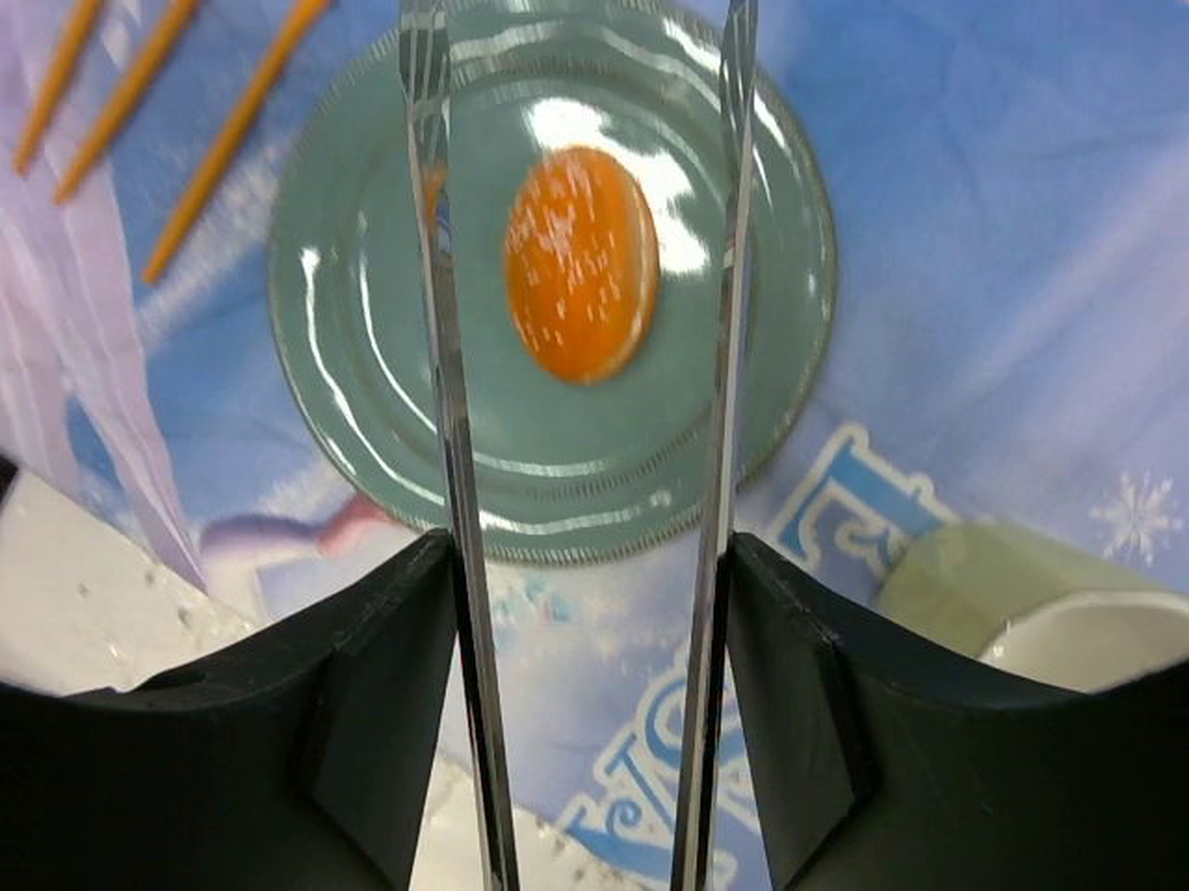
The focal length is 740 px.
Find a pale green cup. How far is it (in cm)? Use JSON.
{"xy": [966, 594], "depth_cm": 22.7}
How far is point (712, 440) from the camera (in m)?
0.284
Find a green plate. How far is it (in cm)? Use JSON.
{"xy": [355, 316], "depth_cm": 30.1}
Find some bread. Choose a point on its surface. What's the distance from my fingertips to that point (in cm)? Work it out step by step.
Where the fingertips would meet: pixel (588, 545), depth ≈ 14.9 cm
Bread: pixel (580, 266), depth ≈ 24.5 cm
Forward = object depth - fingertip depth = 24.5 - 14.9 = 9.6 cm
Right of the fingertips ≈ -0.3 cm
Down from the fingertips ≈ -8.0 cm
Straight-line distance = √(forward² + right² + down²) = √(9.6² + (-0.3)² + (-8.0)²) = 12.5 cm
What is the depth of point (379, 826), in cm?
9.6
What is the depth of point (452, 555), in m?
0.139
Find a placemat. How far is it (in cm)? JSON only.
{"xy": [966, 223], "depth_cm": 27.2}
